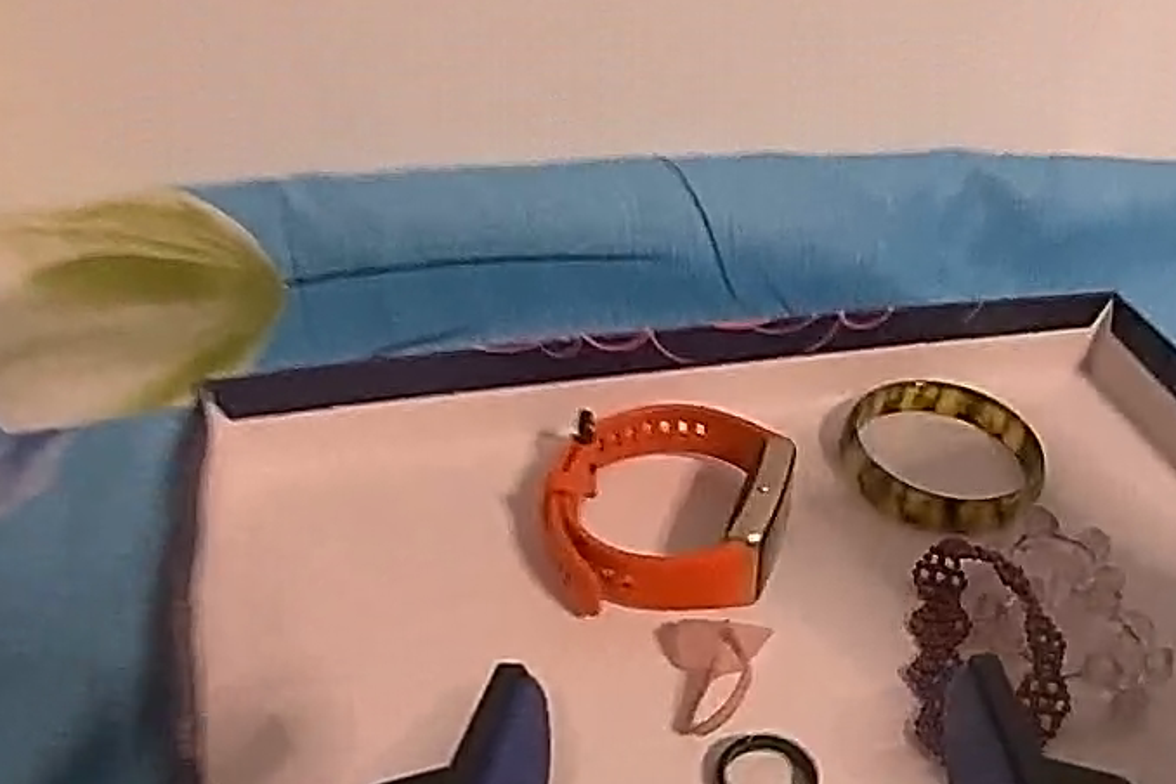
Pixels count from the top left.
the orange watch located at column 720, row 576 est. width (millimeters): 59
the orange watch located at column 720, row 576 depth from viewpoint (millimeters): 250
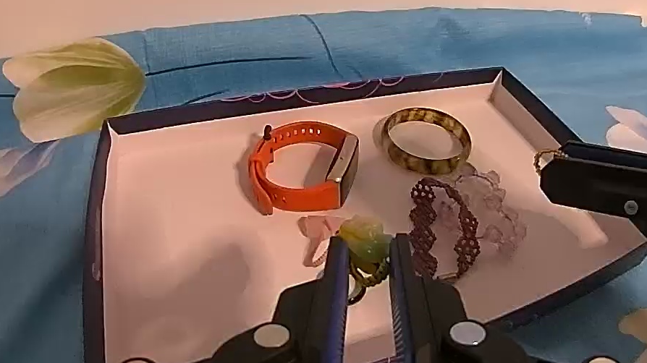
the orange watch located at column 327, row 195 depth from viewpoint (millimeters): 239
